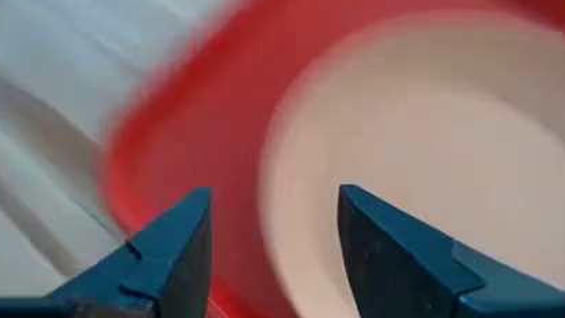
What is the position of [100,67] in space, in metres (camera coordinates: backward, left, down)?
(-0.381, 0.162, -0.081)

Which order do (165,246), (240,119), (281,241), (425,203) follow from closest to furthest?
(165,246), (281,241), (425,203), (240,119)

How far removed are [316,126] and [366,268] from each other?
9.43 inches

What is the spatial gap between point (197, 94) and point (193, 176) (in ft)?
0.23

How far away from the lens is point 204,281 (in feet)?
0.30

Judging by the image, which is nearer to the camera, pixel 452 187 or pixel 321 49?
pixel 452 187

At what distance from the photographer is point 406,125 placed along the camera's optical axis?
336 millimetres

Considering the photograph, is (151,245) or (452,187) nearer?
(151,245)

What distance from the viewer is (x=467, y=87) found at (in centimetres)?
33.9

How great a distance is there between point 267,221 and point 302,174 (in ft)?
0.15

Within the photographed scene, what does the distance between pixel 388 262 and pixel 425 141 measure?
0.867ft

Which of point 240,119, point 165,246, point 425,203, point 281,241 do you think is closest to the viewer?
point 165,246

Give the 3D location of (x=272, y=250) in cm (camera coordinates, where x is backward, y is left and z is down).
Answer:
(-28.4, 0.7, 5.7)

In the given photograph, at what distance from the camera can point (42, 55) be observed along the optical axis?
15.35 inches

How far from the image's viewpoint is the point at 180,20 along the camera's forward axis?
15.37 inches

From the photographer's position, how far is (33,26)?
402mm

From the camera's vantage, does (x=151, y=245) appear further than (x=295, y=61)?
No

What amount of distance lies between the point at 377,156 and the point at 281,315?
12.7cm

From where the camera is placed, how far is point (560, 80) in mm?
317

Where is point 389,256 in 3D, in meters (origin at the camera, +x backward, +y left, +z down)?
(-0.081, -0.018, 0.017)

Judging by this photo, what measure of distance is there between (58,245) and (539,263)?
1.078 ft

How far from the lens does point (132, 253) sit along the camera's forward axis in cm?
6.9

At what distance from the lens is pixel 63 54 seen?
1.274ft
